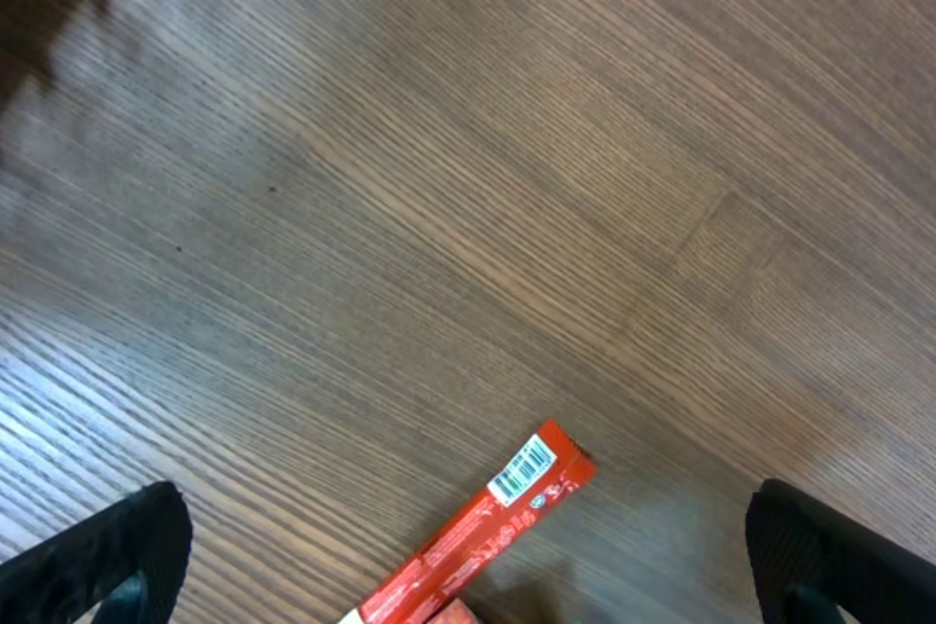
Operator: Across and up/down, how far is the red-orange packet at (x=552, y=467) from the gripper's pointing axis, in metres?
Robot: 0.036 right; 0.104 down
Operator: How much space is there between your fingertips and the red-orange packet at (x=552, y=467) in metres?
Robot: 0.171
